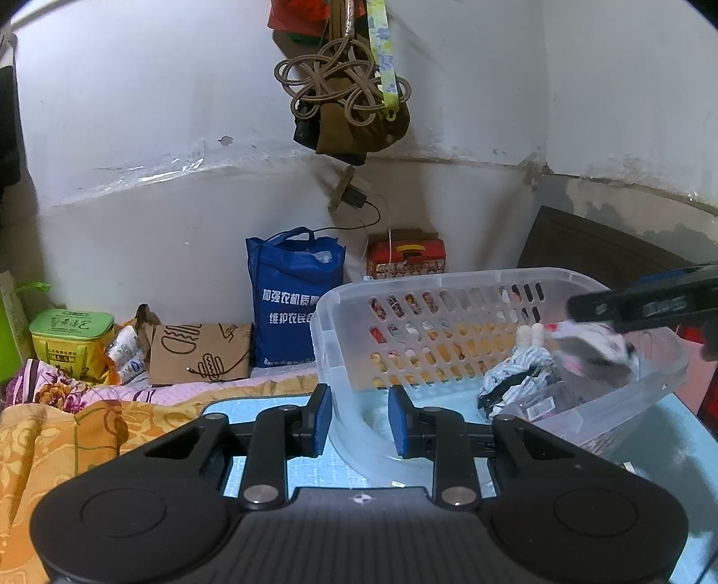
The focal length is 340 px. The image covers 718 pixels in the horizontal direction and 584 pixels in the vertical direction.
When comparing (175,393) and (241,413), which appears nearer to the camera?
(241,413)

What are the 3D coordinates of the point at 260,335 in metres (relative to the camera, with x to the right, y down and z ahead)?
(-0.271, 0.045, 0.905)

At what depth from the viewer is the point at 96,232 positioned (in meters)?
0.71

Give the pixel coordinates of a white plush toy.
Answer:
(593, 348)

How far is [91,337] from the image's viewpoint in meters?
0.69

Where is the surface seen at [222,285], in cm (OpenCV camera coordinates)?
(-40.0, -10.0, 92.7)

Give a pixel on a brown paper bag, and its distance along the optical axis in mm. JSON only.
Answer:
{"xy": [199, 354], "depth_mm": 886}

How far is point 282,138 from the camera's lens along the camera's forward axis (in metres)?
0.81

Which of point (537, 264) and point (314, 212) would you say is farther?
point (537, 264)

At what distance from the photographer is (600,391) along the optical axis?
209 millimetres

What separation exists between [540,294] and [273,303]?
0.69 metres

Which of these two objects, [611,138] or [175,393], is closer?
[175,393]

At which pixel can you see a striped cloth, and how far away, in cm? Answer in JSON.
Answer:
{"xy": [520, 373], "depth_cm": 28.7}

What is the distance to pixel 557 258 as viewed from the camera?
1103mm

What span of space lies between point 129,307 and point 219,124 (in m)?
0.59

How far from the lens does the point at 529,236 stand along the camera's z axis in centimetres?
123.1

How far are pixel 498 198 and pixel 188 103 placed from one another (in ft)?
3.60

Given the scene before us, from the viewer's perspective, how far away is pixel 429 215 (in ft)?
3.54

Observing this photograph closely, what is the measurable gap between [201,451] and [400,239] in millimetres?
1055

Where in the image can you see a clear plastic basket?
(342, 315)

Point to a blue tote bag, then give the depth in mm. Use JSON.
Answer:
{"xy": [291, 292], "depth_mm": 862}

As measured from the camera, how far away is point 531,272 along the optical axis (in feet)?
1.02

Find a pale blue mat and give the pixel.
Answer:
(316, 471)
